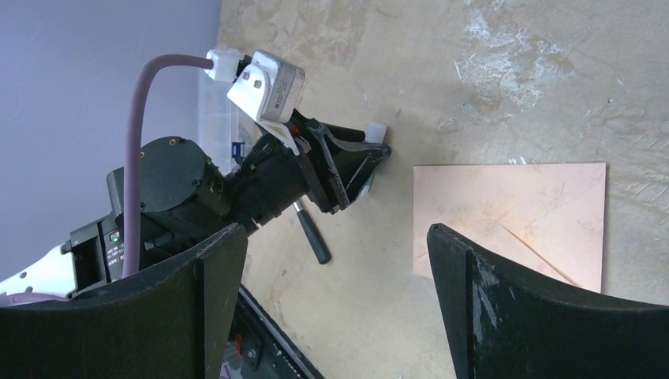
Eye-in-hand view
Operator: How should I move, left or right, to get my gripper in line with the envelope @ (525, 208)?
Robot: right
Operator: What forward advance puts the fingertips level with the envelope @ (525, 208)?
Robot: 9.9 centimetres
